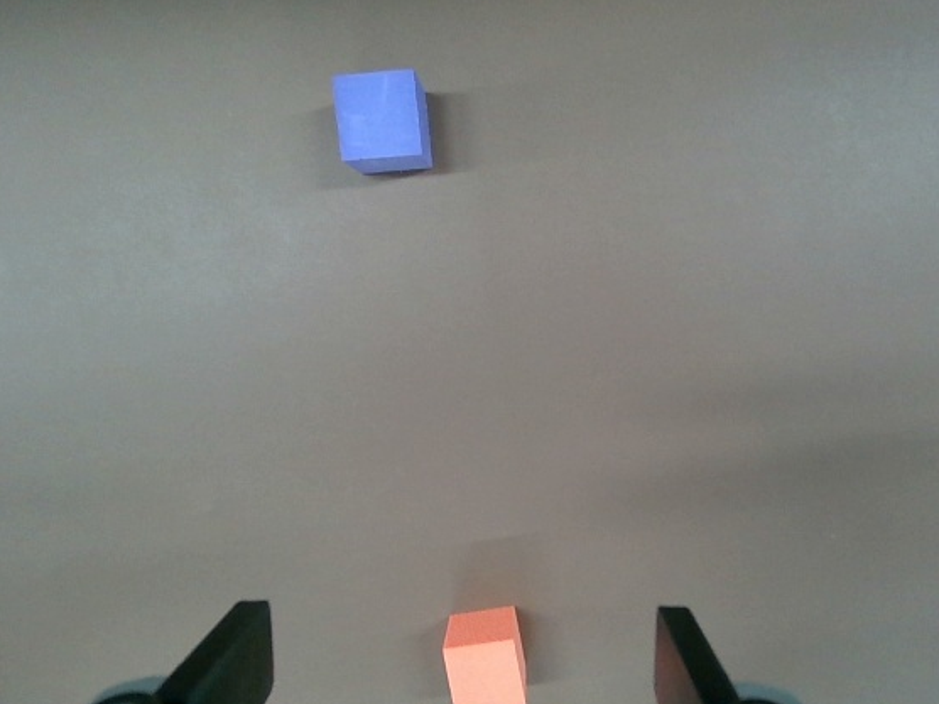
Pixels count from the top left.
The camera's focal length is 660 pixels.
Prompt: How far the fingers are from the purple block located at x=380, y=120? Answer in a sentence.
Response: The Euclidean distance from the gripper fingertips to the purple block located at x=380, y=120 is 40.4 centimetres.

Prompt: How far does the hand need to go straight ahead to be even with the orange block located at x=485, y=659? Answer in a sentence.
Response: Looking down the gripper's axis, the fingertips are behind the orange block located at x=485, y=659 by 35.7 centimetres.

Prompt: Which way, up or down in the wrist camera picture, should the jaws move so they point straight at the orange block located at x=485, y=659? Answer in a sentence.
Response: As shown by the wrist cam, the gripper reaches the orange block located at x=485, y=659 in aim by moving down.

